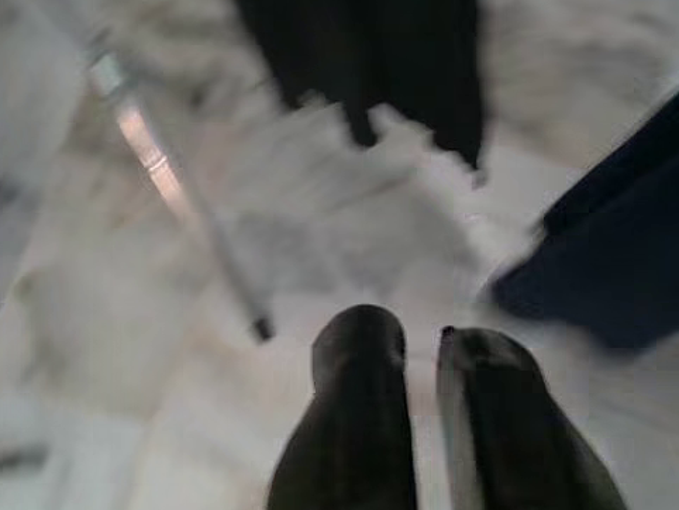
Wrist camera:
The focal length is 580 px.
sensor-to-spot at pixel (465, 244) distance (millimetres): 798
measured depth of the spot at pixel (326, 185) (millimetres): 876
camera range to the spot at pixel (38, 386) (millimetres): 836
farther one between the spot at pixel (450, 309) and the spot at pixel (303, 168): spot at pixel (303, 168)
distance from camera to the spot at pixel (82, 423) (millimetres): 803
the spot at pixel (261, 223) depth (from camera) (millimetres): 869
